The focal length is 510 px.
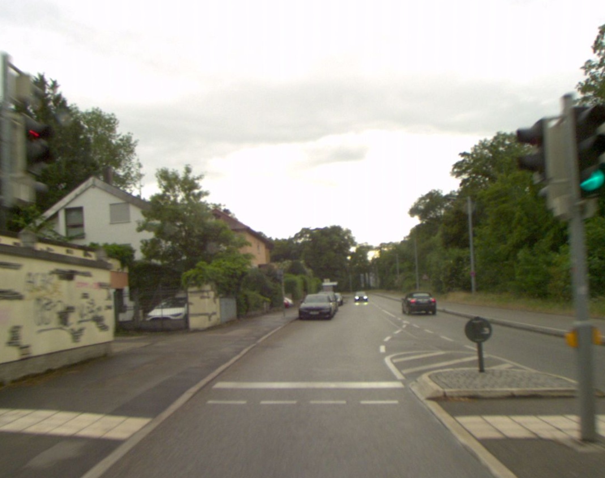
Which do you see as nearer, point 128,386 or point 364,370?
point 128,386

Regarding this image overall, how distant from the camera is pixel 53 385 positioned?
8419mm

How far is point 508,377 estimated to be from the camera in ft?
31.9

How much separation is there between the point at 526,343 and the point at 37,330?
42.1ft

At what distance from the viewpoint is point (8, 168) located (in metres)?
5.41

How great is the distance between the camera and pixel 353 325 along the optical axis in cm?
2421

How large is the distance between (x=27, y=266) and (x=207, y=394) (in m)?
3.79

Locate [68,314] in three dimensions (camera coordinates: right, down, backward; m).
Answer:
(-4.64, 1.49, -9.71)

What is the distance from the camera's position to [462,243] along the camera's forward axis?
67823 mm

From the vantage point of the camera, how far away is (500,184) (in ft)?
149

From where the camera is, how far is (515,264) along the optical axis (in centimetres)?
4094

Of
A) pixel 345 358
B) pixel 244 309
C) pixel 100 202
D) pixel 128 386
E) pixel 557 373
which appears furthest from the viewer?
pixel 100 202

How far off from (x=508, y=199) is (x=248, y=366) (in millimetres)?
35900

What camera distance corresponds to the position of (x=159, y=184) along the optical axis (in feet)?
89.9

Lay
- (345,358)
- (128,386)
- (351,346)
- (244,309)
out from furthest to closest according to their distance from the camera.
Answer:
(244,309) → (351,346) → (345,358) → (128,386)

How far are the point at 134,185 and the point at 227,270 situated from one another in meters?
55.8

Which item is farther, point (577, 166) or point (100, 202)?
point (100, 202)

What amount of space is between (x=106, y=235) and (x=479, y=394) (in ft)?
101

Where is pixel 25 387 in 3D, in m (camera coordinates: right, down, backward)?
(-4.65, 2.47, -8.06)

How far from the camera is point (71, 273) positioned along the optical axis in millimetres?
10089

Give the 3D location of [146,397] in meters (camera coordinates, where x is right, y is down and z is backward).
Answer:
(-2.45, 2.47, -7.62)

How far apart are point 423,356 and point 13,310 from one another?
9209 mm

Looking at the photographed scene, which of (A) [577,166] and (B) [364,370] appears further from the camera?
(B) [364,370]
